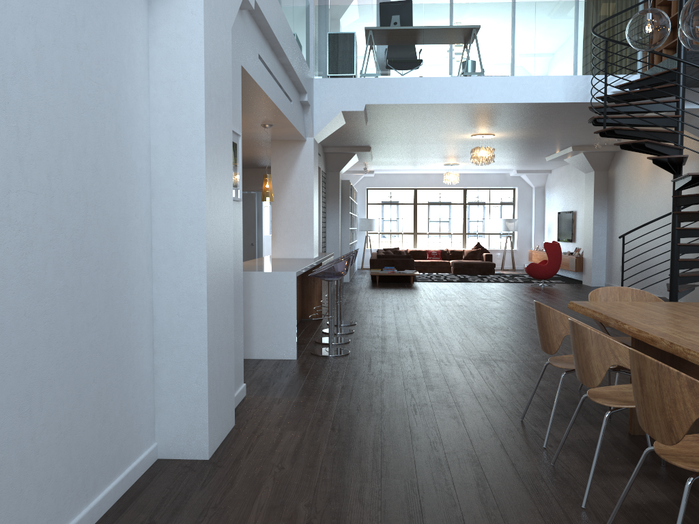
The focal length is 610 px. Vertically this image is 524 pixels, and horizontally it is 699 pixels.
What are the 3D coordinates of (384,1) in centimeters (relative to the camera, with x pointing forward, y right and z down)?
(1107, 64, -478)

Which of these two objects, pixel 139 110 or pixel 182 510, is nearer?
pixel 182 510

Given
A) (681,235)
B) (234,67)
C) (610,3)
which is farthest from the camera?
(610,3)

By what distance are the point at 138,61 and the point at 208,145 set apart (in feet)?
1.79

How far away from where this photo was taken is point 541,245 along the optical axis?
18550 millimetres

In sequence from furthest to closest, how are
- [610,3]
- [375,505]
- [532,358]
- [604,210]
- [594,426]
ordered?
[604,210] > [610,3] > [532,358] > [594,426] > [375,505]

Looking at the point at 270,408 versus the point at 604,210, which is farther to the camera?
the point at 604,210

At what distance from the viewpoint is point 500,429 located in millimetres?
3876

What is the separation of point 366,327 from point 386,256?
682cm

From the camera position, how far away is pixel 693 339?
9.65 feet

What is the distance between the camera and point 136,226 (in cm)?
310

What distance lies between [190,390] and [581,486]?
2.11m

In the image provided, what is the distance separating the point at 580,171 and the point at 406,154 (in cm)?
459

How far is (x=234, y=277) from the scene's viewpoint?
4.34 meters

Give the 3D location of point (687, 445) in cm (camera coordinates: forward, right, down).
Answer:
(235, 132, 71)

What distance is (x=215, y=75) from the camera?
3.45m

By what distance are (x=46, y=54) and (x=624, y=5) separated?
806cm

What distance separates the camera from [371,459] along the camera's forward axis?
11.1 ft

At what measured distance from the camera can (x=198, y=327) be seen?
10.9 ft

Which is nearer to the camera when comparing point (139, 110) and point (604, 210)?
point (139, 110)

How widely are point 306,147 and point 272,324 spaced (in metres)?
3.34

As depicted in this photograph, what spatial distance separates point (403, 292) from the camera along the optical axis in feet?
39.8

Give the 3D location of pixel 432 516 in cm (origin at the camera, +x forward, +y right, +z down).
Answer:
(271, 37, 114)
